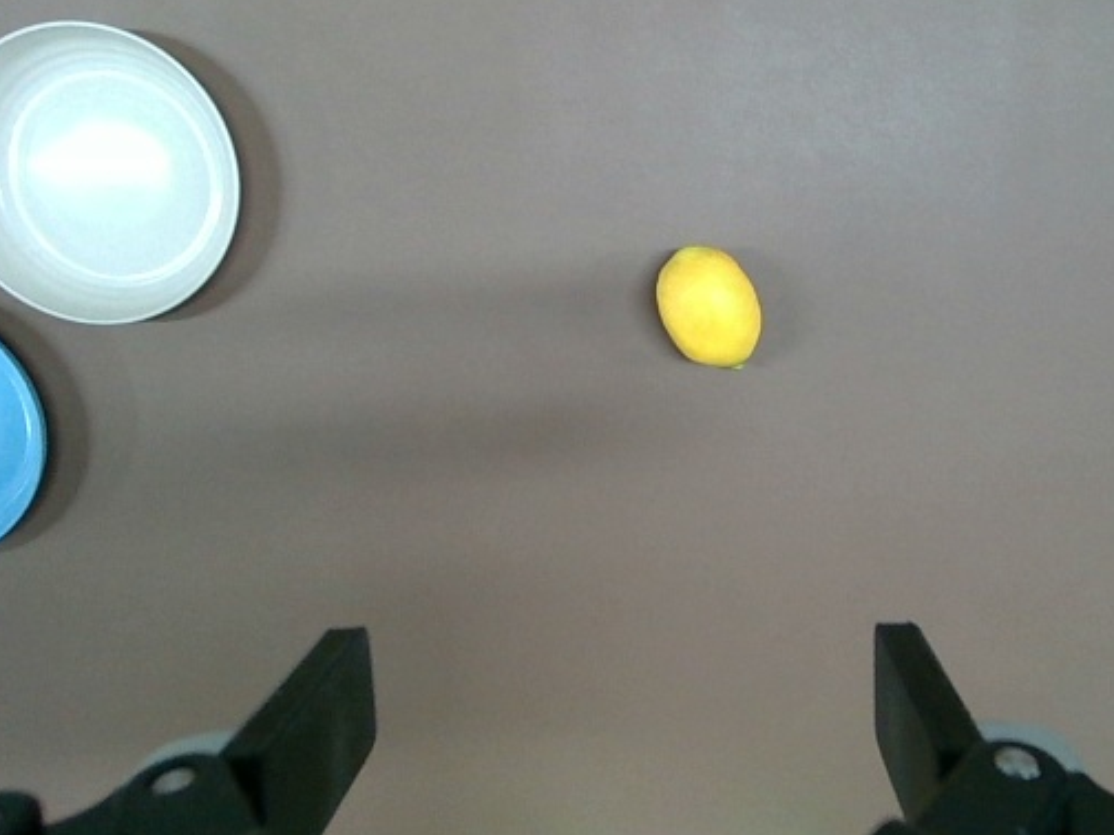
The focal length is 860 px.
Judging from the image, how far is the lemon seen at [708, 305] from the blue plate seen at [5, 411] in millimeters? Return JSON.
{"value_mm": 501}

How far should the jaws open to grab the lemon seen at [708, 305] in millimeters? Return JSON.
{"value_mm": 67}

